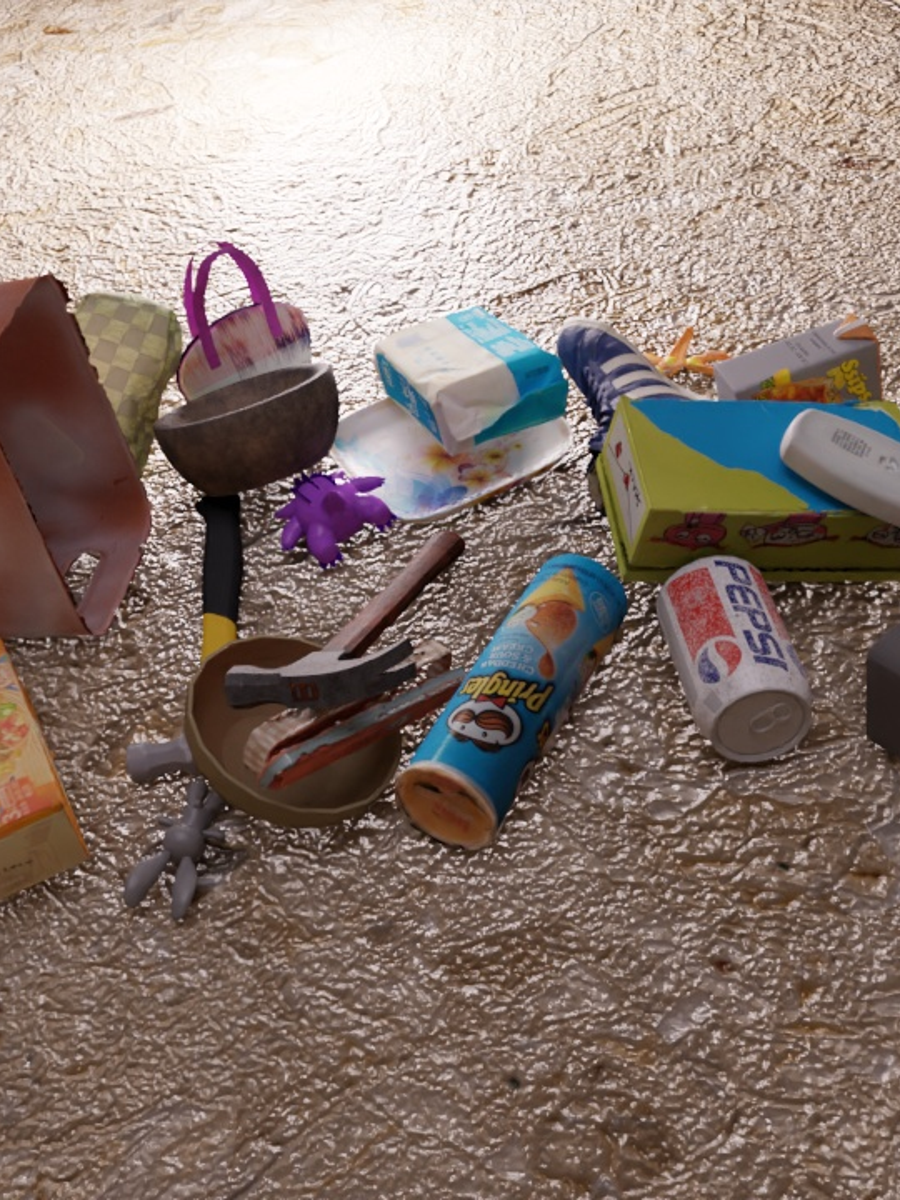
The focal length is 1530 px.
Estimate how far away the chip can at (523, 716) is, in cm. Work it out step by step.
Edges: (596, 560), (428, 834)
Physical size across the view ≈ 21.9 cm
Size in pixels = √((596 - 428)² + (834 - 560)²) = 321 px
Depth = focal length × physical size / size in pixels = 1530 × 21.9 / 321 = 104.4 cm
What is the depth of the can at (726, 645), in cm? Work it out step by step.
Edges: (693, 561), (773, 760)
Physical size across the view ≈ 14.5 cm
Size in pixels = √((773 - 693)² + (760 - 561)²) = 214 px
Depth = focal length × physical size / size in pixels = 1530 × 14.5 / 214 = 103.7 cm
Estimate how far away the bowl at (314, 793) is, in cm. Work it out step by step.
Edges: (184, 737), (401, 737)
Physical size across the view ≈ 14.8 cm
Size in pixels = 401 - 184 = 217 px
Depth = focal length × physical size / size in pixels = 1530 × 14.8 / 217 = 104.4 cm
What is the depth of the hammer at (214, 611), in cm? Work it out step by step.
Edges: (232, 494), (150, 781)
Physical size across the view ≈ 23.5 cm
Size in pixels = √((232 - 150)² + (781 - 494)²) = 298 px
Depth = focal length × physical size / size in pixels = 1530 × 23.5 / 298 = 120.7 cm
